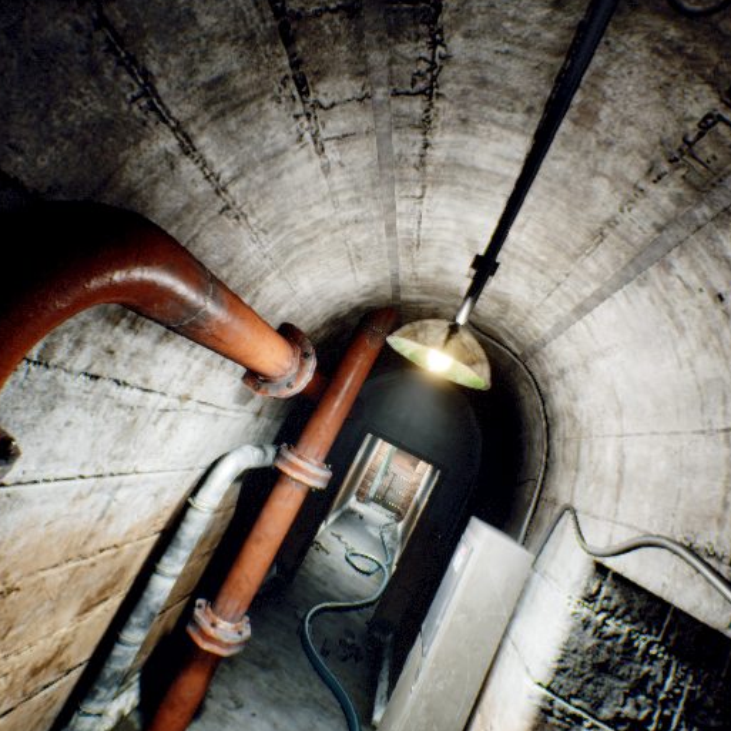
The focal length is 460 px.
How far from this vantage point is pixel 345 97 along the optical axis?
3.88 feet

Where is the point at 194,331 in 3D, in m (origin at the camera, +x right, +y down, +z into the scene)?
(-0.52, -0.11, 1.37)

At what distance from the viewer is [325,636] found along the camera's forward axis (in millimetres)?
5018

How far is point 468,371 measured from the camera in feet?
6.83

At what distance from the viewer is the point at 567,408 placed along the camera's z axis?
7.63 feet

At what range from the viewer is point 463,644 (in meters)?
2.19

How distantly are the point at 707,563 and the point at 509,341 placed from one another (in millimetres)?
1718

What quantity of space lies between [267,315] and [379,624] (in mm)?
4976

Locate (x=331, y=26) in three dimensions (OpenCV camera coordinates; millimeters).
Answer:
(-76, -749, 977)

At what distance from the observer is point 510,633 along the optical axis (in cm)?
221

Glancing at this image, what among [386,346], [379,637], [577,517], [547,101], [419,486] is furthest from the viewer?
[419,486]

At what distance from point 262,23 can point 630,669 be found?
238 centimetres

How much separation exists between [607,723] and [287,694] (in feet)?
9.34

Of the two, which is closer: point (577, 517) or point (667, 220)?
point (667, 220)

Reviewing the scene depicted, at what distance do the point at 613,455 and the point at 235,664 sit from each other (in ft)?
11.5

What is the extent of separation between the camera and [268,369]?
2068mm

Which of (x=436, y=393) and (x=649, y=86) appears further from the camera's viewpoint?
(x=436, y=393)

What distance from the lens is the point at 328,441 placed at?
2908mm

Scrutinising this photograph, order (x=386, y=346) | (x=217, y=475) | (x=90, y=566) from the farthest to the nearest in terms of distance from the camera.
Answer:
1. (x=386, y=346)
2. (x=217, y=475)
3. (x=90, y=566)

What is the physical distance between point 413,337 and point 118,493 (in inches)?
50.2

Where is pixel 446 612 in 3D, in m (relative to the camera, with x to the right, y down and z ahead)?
(0.40, 1.20, 2.28)

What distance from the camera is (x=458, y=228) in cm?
187

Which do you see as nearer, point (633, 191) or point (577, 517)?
point (633, 191)
